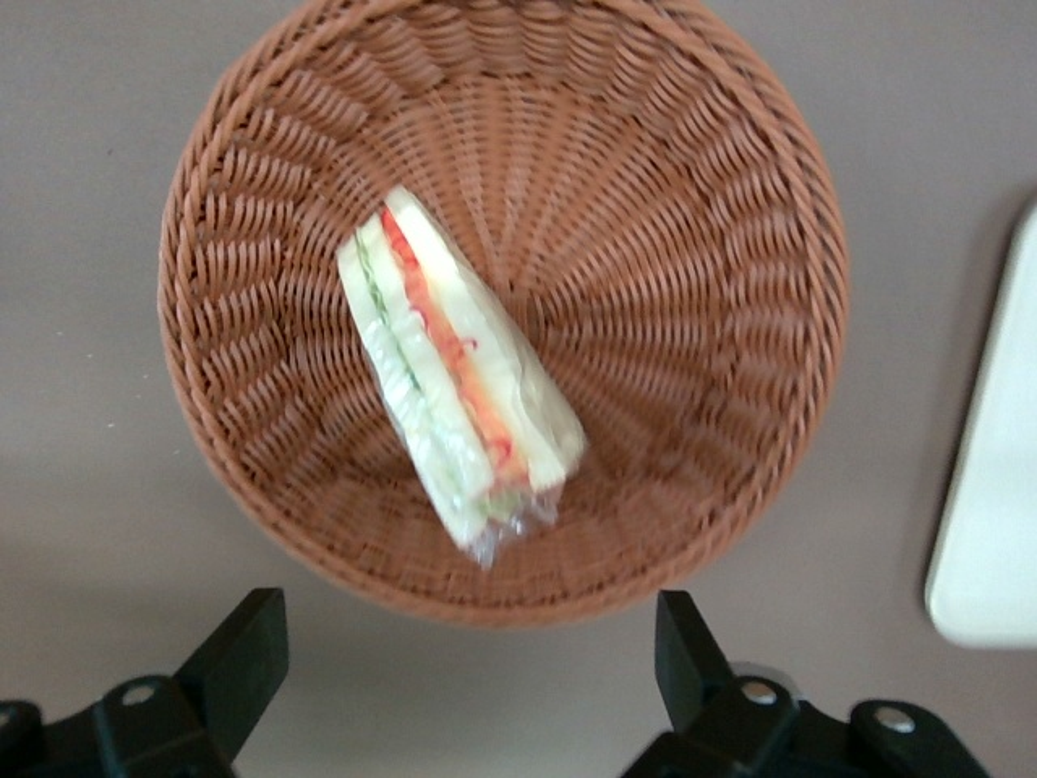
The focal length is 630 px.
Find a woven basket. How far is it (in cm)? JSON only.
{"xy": [621, 169], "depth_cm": 29.2}
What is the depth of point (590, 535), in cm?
32.8
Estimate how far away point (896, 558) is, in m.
0.366
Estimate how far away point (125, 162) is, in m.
0.294
